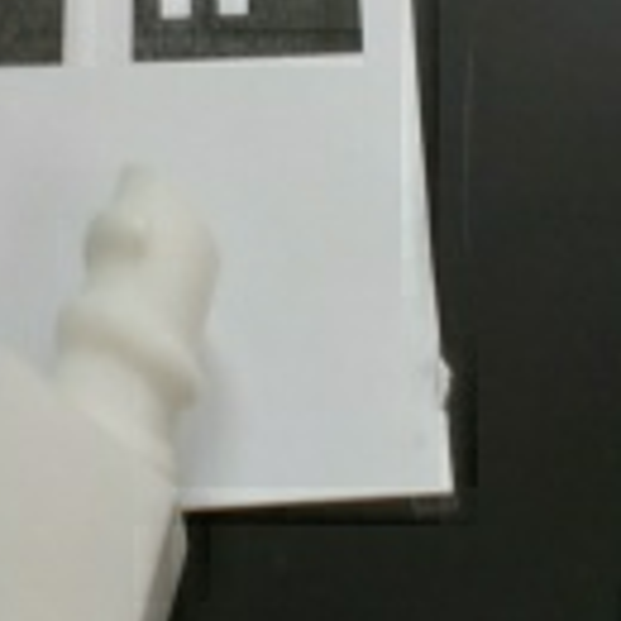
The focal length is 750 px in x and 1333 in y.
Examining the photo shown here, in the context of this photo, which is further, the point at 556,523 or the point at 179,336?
the point at 556,523

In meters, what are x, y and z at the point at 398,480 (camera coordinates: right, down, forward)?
(0.016, 0.017, 0.141)

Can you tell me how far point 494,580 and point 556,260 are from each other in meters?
0.04

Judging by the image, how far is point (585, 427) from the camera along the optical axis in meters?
0.15

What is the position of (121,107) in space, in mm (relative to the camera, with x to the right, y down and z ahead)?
(-38, -23, 148)

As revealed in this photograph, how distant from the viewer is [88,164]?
0.14m

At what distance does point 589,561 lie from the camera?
0.466ft

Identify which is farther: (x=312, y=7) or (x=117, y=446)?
(x=312, y=7)

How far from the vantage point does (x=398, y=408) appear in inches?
5.63

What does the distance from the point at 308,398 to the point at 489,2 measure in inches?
2.48

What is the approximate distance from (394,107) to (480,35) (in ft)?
0.07

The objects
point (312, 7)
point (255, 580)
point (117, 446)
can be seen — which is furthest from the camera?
point (312, 7)

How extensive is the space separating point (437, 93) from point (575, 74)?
2.9 cm

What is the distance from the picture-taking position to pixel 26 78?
147 mm

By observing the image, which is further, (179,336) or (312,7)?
(312,7)

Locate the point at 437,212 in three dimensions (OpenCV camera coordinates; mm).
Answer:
(25, -11, 151)

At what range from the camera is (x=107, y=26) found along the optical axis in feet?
0.50

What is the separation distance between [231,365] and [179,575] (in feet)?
0.08

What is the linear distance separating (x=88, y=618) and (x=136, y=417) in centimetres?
1.8

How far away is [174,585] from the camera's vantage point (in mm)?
128

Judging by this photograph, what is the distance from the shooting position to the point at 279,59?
15.4cm

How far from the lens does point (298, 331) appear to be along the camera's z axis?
14.4 centimetres

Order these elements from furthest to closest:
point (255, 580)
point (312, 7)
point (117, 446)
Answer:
point (312, 7), point (255, 580), point (117, 446)
